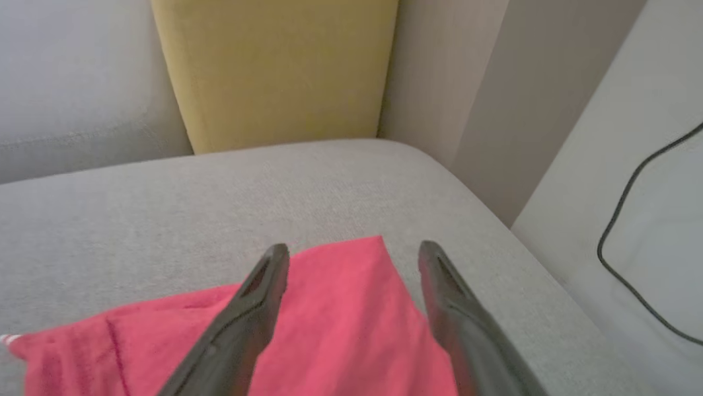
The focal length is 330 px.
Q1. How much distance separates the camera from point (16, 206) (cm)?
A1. roughly 26.9 centimetres

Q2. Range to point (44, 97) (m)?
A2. roughly 0.461 metres

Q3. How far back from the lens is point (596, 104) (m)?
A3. roughly 0.477 metres

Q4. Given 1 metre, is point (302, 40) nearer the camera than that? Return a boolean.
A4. true

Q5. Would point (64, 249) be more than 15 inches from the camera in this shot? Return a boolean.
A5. false

